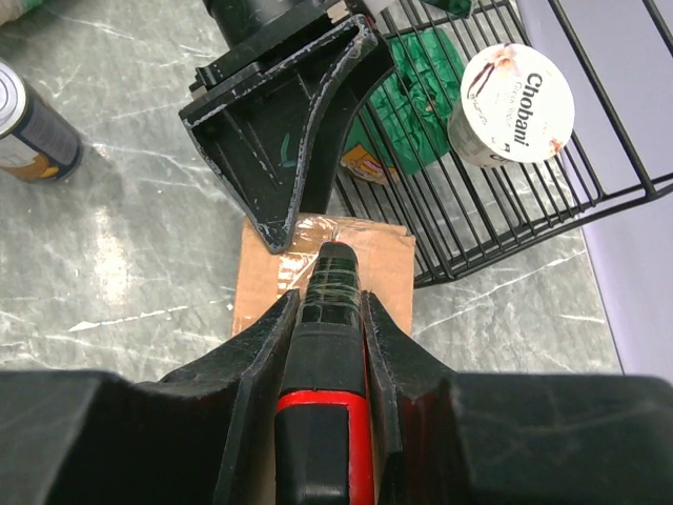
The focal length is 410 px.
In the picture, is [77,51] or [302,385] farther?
[77,51]

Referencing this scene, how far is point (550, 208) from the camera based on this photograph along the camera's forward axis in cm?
53.1

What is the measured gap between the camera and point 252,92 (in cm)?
19.3

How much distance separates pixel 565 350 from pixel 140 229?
510mm

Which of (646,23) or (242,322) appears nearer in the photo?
(242,322)

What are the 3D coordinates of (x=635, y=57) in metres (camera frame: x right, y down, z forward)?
(0.317, -0.210, 0.445)

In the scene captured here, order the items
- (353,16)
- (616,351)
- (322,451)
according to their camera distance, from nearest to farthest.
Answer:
(322,451)
(353,16)
(616,351)

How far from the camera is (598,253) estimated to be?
1.738 ft

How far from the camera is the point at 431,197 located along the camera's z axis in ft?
1.634

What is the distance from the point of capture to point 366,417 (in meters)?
0.089

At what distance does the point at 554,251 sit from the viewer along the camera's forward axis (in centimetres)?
52.3

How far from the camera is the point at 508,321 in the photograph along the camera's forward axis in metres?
0.495

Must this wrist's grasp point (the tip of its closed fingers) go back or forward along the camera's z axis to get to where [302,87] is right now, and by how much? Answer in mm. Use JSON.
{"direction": "forward", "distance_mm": 47}

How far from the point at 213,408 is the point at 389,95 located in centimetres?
34.6

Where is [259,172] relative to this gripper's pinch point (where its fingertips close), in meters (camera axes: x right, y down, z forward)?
(-0.039, -0.059, 0.066)

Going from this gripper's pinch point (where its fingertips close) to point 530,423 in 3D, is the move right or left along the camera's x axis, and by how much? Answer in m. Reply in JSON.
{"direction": "right", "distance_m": 0.020}

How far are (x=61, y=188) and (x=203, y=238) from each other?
149 millimetres

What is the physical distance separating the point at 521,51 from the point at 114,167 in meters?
0.400

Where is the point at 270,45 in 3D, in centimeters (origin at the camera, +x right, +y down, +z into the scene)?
(-3.5, -9.7, 19.6)

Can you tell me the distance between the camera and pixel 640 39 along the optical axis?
435 mm

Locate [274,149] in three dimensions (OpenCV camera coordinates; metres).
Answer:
(-0.035, -0.051, 0.210)

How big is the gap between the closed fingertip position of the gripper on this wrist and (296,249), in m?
0.088

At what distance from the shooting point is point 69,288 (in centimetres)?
40.3

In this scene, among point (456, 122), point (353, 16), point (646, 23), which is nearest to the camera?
point (353, 16)

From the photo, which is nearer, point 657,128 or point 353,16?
point 353,16

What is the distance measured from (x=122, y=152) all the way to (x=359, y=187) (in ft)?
0.842
